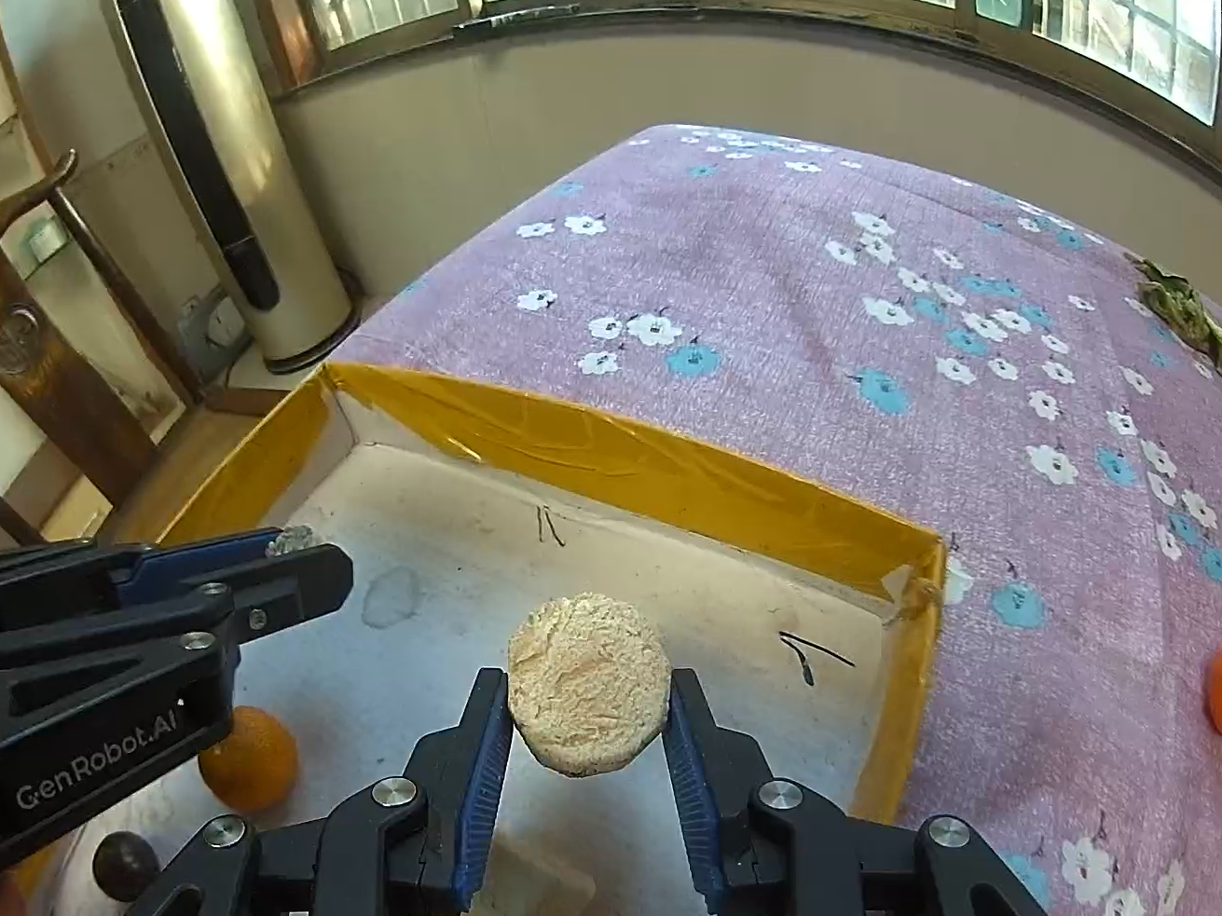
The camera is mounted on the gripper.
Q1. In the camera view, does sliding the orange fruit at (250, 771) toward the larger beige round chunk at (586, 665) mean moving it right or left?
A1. right

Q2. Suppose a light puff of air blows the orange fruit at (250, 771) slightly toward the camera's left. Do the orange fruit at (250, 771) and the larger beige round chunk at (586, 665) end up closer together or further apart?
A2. further apart

